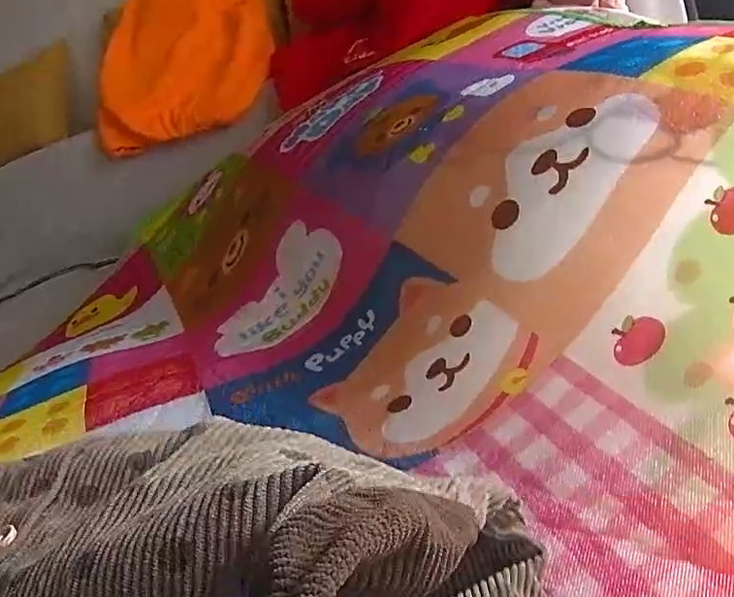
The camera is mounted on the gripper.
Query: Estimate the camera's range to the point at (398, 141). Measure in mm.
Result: About 602 millimeters from the camera.
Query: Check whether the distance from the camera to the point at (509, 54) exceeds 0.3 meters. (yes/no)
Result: yes
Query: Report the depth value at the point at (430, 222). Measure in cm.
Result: The point at (430, 222) sits about 52.2 centimeters away.
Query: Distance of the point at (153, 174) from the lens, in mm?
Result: That's 1312 millimeters.
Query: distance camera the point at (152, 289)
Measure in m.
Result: It's 0.917 meters away.
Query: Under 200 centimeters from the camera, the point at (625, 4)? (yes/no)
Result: yes
